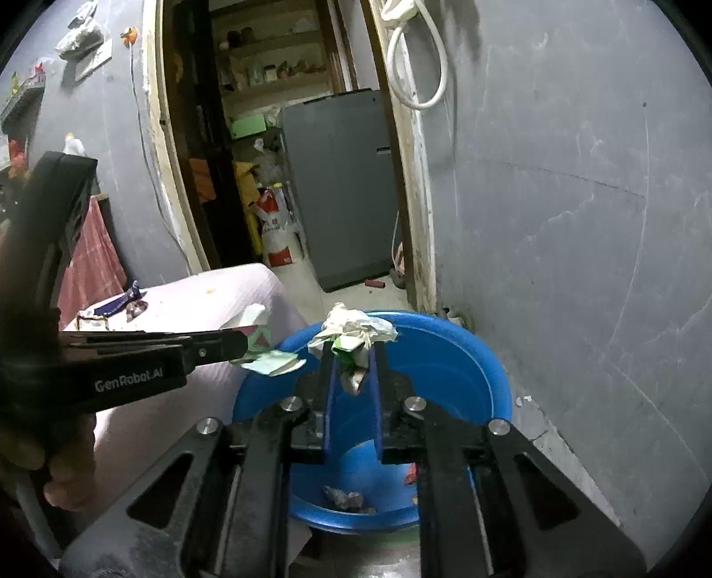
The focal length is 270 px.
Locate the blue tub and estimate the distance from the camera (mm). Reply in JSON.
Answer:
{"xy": [484, 382], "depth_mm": 233}

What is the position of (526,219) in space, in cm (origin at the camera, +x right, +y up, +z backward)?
(38.3, 13.8, -49.8)

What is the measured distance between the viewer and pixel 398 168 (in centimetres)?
81.0

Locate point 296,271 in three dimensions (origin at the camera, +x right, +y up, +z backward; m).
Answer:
(-0.316, 0.063, -1.553)

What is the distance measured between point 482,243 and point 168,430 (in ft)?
2.563

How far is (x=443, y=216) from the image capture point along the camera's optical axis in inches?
31.29

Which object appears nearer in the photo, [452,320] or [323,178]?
[452,320]

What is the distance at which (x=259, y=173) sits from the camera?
1.546 metres

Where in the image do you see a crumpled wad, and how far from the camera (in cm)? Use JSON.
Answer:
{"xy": [351, 331], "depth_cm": 13.6}

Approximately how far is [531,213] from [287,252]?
1.401 meters

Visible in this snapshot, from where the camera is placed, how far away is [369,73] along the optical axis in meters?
1.172

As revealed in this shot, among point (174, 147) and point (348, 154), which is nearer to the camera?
point (174, 147)

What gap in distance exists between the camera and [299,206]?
3.451 ft

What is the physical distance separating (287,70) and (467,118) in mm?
1598

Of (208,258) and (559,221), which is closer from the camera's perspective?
(559,221)

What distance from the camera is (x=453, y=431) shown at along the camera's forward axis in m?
0.064

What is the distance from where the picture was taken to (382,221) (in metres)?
1.164

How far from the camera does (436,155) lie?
71.0cm

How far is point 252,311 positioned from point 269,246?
151.9 centimetres
